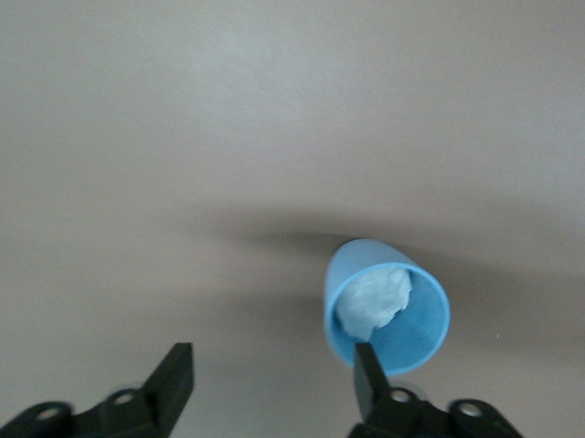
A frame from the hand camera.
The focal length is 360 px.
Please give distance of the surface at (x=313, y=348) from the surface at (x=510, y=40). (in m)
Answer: 0.312 m
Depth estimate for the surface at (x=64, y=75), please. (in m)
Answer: 0.285 m
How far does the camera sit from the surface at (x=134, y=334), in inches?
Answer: 13.3 in
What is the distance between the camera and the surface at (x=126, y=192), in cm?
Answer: 30.7 cm
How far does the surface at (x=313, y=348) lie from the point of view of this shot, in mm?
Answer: 341 mm
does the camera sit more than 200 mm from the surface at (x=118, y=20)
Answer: yes
